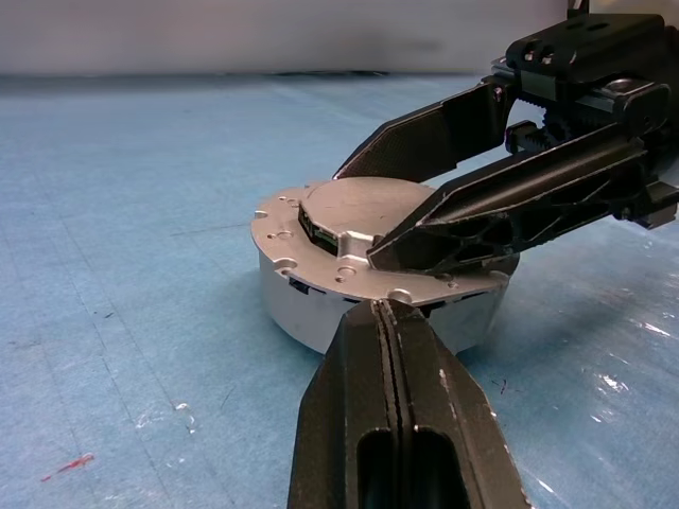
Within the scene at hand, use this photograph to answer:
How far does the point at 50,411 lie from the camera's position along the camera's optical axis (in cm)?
11.6

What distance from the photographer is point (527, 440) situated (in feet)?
0.410

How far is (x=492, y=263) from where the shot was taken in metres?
0.125

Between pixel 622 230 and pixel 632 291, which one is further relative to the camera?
pixel 622 230

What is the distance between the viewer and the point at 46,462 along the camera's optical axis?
0.105 metres

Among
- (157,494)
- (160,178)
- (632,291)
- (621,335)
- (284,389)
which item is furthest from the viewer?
(160,178)

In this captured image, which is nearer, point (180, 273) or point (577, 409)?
point (577, 409)

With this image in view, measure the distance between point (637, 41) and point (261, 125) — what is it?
29.5cm

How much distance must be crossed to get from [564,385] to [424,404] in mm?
109

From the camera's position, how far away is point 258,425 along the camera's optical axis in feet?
0.391

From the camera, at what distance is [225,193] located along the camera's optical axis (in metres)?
0.246

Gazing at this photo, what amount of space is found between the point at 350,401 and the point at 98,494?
3.09 inches

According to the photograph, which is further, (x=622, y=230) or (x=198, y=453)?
(x=622, y=230)

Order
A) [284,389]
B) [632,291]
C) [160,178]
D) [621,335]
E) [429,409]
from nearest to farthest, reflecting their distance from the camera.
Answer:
[429,409], [284,389], [621,335], [632,291], [160,178]

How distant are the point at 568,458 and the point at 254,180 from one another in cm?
21.5

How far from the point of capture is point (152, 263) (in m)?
0.181

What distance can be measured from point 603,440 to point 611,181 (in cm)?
7.9

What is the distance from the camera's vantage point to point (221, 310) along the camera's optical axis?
16.1 cm

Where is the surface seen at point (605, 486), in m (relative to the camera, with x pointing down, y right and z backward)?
(0.064, 0.074, -0.115)

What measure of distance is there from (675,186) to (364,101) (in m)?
0.415

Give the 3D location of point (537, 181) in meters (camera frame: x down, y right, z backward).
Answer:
(-0.020, 0.053, -0.111)

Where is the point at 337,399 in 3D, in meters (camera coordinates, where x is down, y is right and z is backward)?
(0.022, 0.000, -0.065)

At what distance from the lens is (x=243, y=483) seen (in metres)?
0.105
